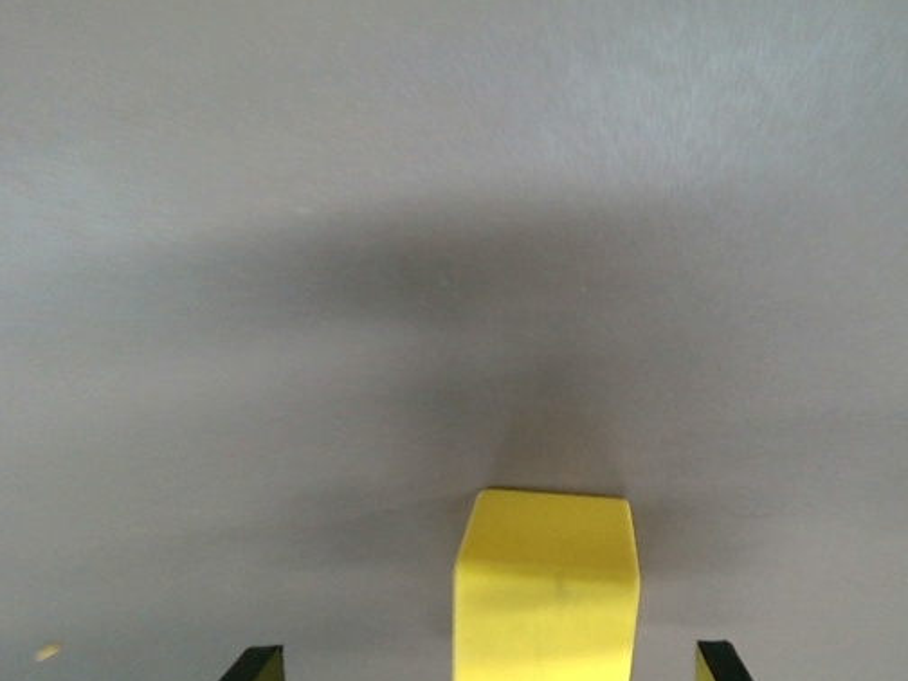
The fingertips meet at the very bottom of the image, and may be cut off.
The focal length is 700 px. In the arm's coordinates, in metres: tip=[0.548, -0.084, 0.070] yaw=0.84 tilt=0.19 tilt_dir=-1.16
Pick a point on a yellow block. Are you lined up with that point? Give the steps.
Yellow block: at (546, 584)
Where the gripper would land: (506, 584)
Offset right in the image: about 0.011 m
Offset up in the image: about 0.000 m
Image right, in the arm's axes = (cos(yaw), sin(yaw)) = (cos(0.84), sin(0.84)) = (0.667, 0.745)
Image up, in the arm's axes = (-sin(yaw), cos(yaw)) = (-0.745, 0.667)
Move = offset right * image right + offset up * image up = 0.011 * (0.667, 0.745) + 0.000 * (-0.745, 0.667) = (0.007, 0.008) m
Goal = tip + move = (0.548, -0.084) + (0.007, 0.008) = (0.555, -0.076) m
Distance to move = sqrt(0.007^2 + 0.008^2) = 0.011 m
Lined up (within 0.02 m)? 0.011 < 0.02, so yes
